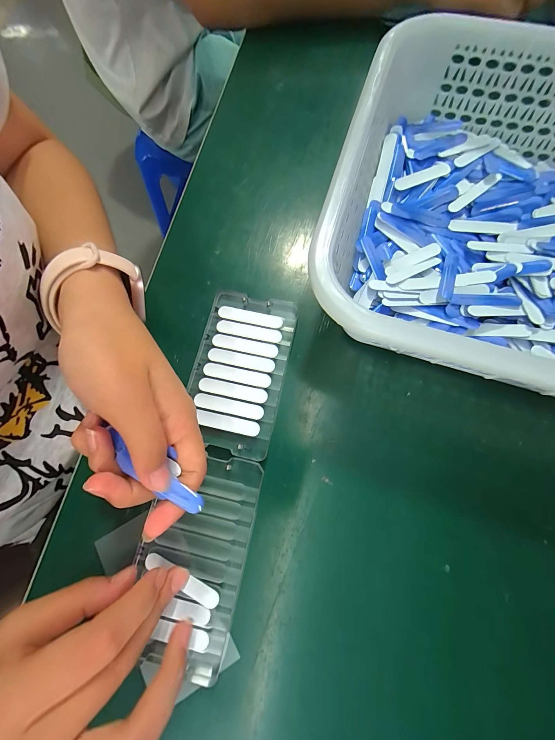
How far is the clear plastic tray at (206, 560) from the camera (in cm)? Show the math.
Edges: (245, 458), (196, 689)
Physical size ≈ 15.2 cm
Apparent size = √((245 − 196)² + (689 − 458)²) = 236 px
Focal length ≈ 290 px
Depth = focal length × physical size ÷ apparent size = 290 × 15.2 ÷ 236 = 18.7 cm
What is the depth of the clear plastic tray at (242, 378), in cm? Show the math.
Edges: (255, 299), (218, 458)
Physical size ≈ 12.6 cm
Apparent size = √((255 − 218)² + (458 − 299)²) = 163 px
Depth = focal length × physical size ÷ apparent size = 290 × 12.6 ÷ 163 = 22.4 cm
